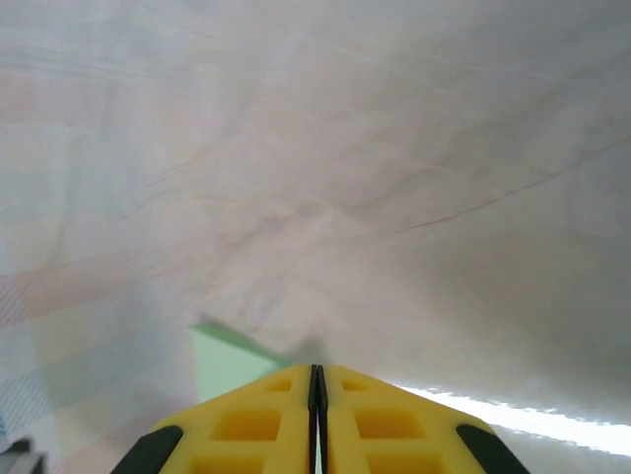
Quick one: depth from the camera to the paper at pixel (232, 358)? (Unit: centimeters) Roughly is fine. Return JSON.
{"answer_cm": 18}

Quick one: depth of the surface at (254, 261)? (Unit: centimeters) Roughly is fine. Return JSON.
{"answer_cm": 15}

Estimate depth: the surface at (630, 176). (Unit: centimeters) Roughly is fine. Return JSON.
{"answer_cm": 8}

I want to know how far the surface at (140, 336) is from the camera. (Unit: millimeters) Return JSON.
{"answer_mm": 232}

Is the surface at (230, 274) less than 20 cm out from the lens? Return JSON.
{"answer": true}

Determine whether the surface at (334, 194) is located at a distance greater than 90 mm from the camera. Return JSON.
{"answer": true}

